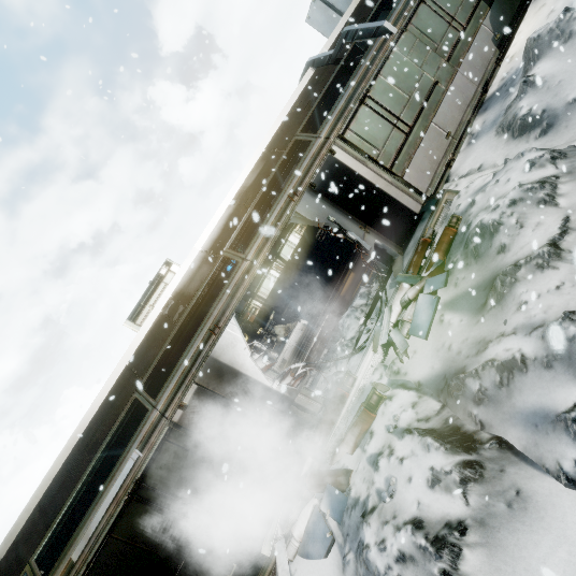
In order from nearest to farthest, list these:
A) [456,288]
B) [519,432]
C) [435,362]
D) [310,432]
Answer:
[519,432]
[435,362]
[456,288]
[310,432]

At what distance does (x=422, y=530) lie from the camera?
3.60 metres

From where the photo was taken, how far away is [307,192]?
7495 mm

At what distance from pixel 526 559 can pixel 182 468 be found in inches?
220

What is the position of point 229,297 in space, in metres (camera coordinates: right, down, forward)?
(-1.25, 0.18, 7.61)

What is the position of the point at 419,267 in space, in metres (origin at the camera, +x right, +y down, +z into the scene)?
(2.78, -0.45, 7.05)

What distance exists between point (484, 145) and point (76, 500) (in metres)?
15.3

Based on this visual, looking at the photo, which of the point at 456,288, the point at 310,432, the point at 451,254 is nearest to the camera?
the point at 456,288

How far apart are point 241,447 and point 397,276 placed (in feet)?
16.1

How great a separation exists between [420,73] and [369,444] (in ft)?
28.9

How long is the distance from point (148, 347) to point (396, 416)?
6528 millimetres

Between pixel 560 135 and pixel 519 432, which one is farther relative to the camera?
pixel 560 135

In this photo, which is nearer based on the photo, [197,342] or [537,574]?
[537,574]

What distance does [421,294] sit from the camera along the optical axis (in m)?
6.19

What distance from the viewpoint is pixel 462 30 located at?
8.87 m

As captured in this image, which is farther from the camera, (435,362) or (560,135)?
(560,135)

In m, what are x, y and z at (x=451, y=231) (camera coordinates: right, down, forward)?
(3.18, -1.10, 6.41)

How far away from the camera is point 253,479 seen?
6967 millimetres

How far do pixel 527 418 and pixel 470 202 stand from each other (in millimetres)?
4376

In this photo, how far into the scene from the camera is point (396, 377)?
6.14 m

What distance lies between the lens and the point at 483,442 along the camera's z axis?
399cm

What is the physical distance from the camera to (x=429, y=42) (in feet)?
28.2
